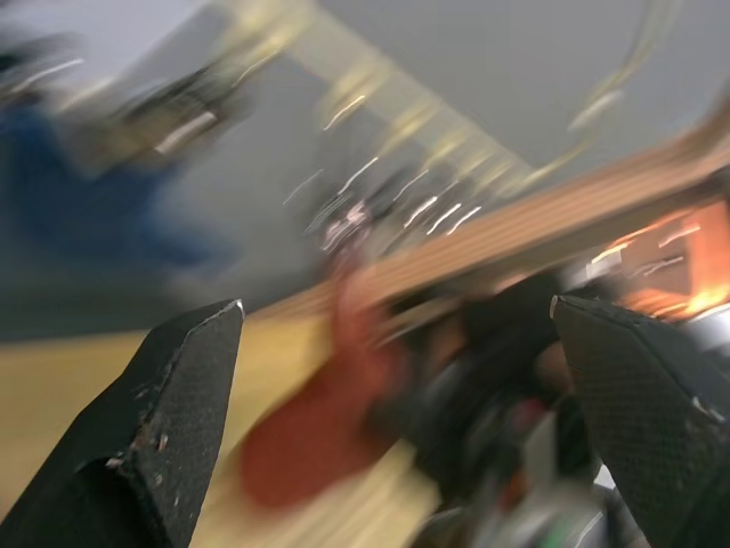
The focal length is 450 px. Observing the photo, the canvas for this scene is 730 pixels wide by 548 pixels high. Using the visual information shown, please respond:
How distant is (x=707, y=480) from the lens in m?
0.060

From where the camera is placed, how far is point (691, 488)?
0.062 m

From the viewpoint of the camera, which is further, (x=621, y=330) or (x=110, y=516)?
(x=621, y=330)

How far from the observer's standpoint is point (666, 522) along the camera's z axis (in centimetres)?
6.7

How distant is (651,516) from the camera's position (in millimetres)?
71

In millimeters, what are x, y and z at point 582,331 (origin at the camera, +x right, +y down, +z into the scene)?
(46, 10, 94)

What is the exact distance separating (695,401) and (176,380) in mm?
74

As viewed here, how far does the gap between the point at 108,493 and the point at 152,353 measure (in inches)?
0.85

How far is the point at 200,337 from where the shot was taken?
8.0 centimetres

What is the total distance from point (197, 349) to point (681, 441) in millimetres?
75

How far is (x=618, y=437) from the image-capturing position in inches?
3.14

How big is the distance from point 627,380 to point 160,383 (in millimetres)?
76

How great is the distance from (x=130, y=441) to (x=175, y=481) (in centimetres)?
1.3

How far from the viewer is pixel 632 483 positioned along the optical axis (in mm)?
75

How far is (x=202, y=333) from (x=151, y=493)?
28 mm

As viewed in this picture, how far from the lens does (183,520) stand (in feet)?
0.229

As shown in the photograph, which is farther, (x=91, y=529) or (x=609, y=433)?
(x=609, y=433)

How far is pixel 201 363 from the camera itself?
0.080 metres

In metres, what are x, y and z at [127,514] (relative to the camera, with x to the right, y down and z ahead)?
(-0.031, 0.031, 0.060)

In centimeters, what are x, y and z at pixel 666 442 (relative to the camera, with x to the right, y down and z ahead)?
(4.5, 2.4, 6.7)
